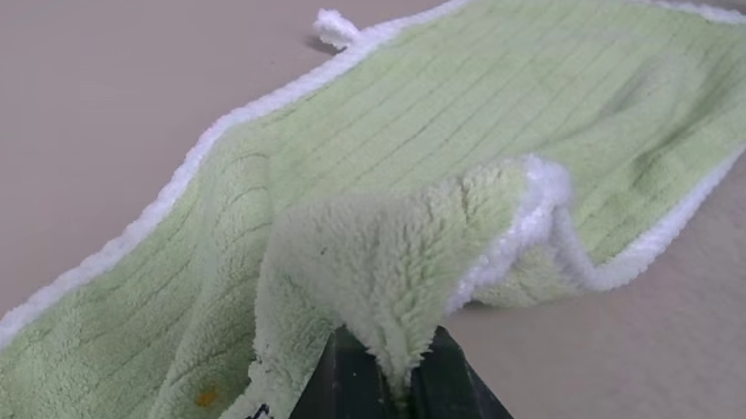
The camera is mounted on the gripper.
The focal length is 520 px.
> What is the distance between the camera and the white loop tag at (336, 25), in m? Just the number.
0.21
